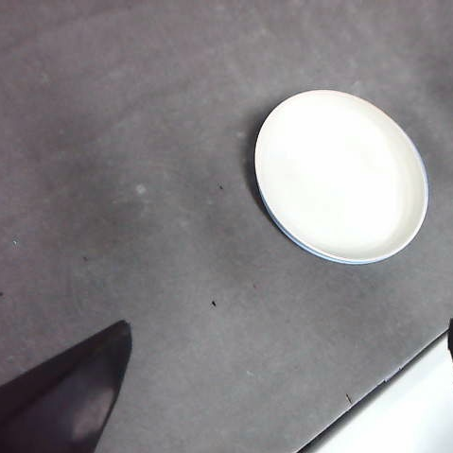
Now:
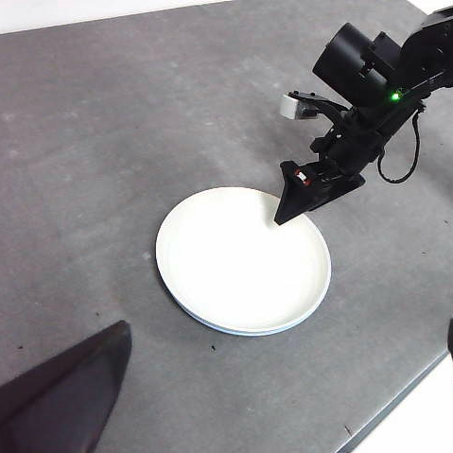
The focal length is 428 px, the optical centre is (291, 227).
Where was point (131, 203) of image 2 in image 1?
[123, 119]
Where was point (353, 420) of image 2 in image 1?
[355, 389]
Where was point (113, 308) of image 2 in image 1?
[103, 252]
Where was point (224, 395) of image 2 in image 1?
[223, 357]
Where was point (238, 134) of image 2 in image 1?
[256, 30]
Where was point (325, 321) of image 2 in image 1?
[338, 279]
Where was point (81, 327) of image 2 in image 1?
[68, 273]
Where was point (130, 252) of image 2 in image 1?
[121, 184]
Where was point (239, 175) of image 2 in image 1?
[254, 88]
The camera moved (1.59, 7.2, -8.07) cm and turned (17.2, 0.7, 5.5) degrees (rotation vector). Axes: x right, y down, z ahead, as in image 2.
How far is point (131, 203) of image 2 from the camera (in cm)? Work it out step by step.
Same point in image 1: (123, 119)
Lens distortion: small
Without the rotation = (123, 119) rotated by (-17.2, -0.7, -5.5) degrees = (118, 266)
Shift in y = 266 - 203 = 63 px
Pixels from centre = 266 - 227 = 39 px
Depth = (focal length * move down - pixels from centre * move ahead) / shift = (428 * 7.2 - 39 * (-8.07)) / 63 = (3081.6 - (-314.73)) / 63 = 3396.33 / 63 = 53.9 cm
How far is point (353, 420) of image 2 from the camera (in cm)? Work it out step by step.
Same point in image 1: (355, 389)
Lens distortion: small
Without the rotation = (355, 389) rotated by (-17.2, -0.7, -5.5) degrees = (386, 551)
Shift in y = 551 - 420 = 131 px
Pixels from centre = 551 - 227 = 324 px
Depth = (focal length * move down - pixels from centre * move ahead) / shift = (428 * 7.2 - 324 * (-8.07)) / 131 = (3081.6 - (-2614.68)) / 131 = 5696.28 / 131 = 43.5 cm
